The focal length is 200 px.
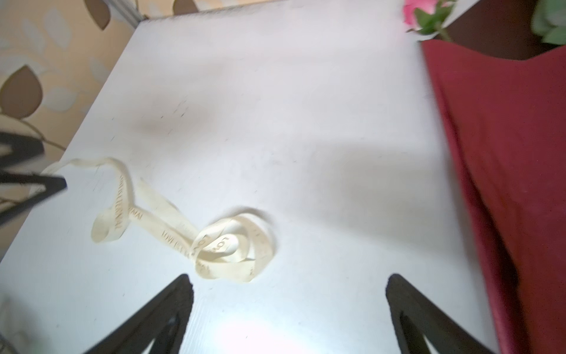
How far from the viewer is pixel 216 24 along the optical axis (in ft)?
1.458

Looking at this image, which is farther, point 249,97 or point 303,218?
point 249,97

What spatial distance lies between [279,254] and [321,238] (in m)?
0.056

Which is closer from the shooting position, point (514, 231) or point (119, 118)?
point (514, 231)

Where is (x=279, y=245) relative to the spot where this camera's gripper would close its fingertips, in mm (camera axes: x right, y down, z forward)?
(-11, 36, 156)

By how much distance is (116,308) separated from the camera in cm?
28.9

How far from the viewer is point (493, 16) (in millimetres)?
266

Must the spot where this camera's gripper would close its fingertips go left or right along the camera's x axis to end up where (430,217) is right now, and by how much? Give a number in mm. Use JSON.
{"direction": "right", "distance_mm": 154}

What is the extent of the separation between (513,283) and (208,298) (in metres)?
0.315

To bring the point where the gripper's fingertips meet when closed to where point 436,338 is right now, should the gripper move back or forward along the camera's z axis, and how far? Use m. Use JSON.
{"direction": "back", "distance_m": 0.031}

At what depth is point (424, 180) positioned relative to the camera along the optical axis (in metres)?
0.228

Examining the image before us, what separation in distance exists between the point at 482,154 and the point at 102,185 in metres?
0.589

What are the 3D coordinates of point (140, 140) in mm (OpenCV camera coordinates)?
(-296, -60, 392)

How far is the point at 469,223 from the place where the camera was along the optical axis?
0.668 feet

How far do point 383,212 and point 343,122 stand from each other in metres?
0.125

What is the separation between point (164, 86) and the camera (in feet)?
1.399

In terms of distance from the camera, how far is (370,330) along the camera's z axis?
0.651 ft

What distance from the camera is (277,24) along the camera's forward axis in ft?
1.271

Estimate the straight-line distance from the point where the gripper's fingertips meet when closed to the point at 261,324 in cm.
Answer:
17.7

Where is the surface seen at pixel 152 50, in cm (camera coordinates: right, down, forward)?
(-34.3, -28.6, 49.6)

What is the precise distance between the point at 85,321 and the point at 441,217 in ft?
1.657

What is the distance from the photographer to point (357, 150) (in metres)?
0.261

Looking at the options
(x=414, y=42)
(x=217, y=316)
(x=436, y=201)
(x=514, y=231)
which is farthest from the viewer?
(x=414, y=42)

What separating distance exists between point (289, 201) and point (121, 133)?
40.7 centimetres

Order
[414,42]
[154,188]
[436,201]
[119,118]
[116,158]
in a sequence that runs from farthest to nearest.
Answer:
1. [119,118]
2. [116,158]
3. [154,188]
4. [414,42]
5. [436,201]

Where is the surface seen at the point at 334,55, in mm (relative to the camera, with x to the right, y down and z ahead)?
(73, -180, 323)
